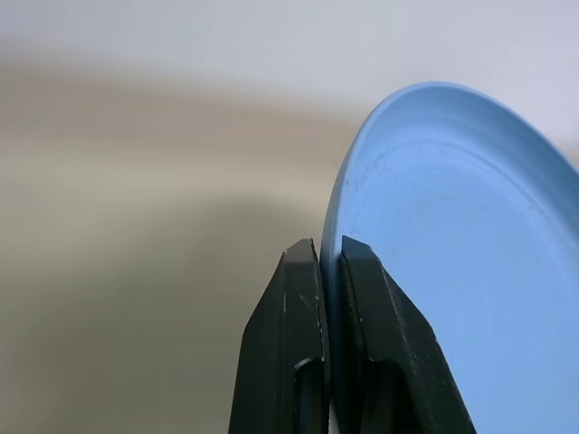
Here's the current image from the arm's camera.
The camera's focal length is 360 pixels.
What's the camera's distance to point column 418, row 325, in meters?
~0.07 m.
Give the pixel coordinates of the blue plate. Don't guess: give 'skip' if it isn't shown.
column 453, row 272
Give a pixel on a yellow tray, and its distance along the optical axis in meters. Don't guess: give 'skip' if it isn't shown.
skip
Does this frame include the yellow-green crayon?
No.
